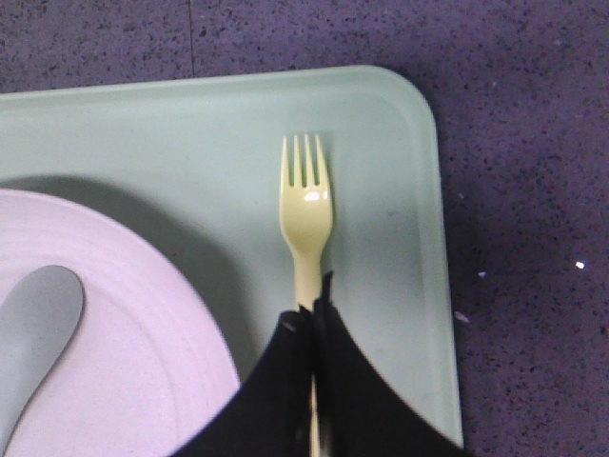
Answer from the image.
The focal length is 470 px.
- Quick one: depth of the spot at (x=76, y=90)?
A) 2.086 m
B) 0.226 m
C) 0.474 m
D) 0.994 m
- B
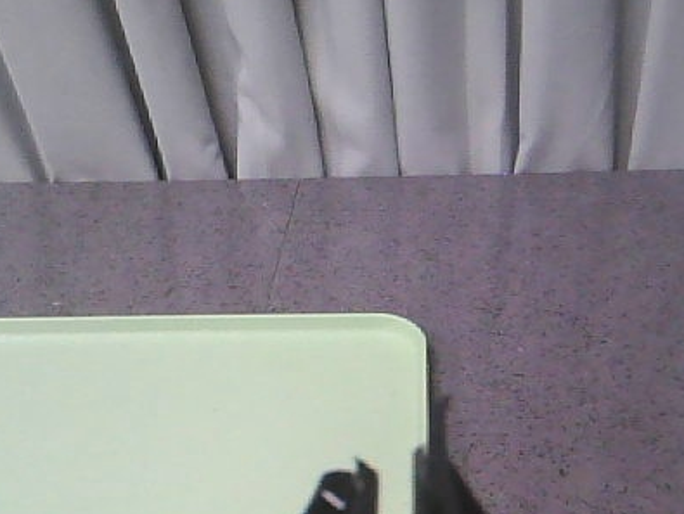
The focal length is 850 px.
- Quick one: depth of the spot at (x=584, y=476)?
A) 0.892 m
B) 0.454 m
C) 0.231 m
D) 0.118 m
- B
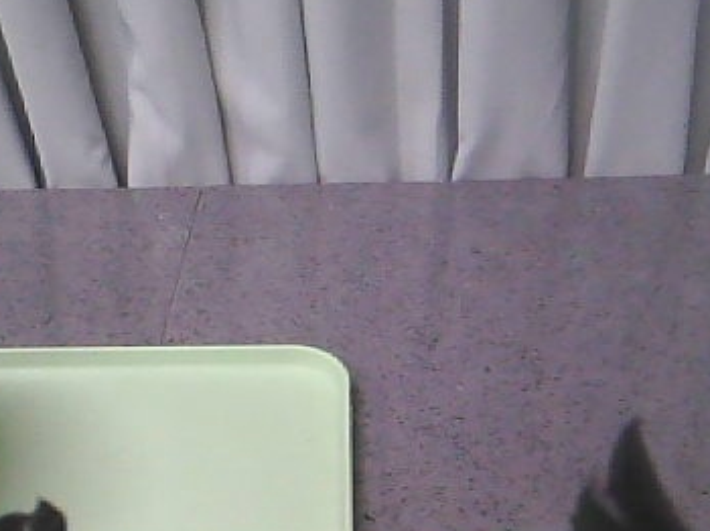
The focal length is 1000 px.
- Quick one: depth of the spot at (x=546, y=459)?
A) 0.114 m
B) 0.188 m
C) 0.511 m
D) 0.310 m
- C
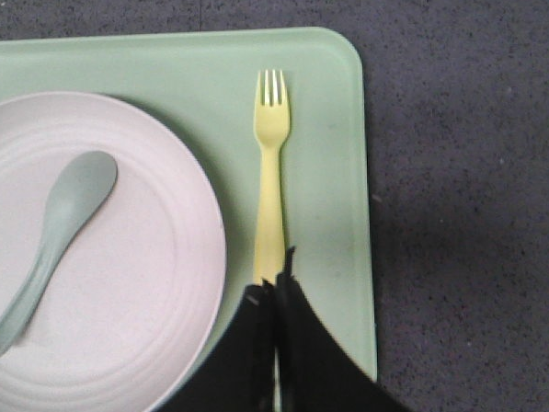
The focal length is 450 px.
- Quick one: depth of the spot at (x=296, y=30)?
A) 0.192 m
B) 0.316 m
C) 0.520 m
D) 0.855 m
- B
